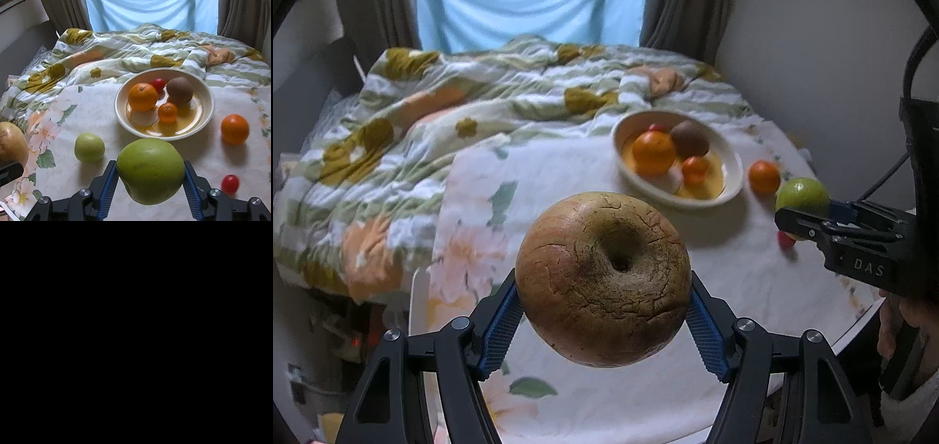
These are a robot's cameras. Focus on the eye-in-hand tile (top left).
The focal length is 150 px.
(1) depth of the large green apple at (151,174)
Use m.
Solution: 0.083 m
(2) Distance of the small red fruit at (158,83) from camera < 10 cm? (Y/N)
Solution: N
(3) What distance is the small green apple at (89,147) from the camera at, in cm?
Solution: 22.4 cm
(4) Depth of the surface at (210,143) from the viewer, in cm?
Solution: 23.1 cm
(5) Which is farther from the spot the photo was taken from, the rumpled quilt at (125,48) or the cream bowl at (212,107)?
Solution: The rumpled quilt
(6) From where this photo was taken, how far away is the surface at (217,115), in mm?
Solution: 268 mm
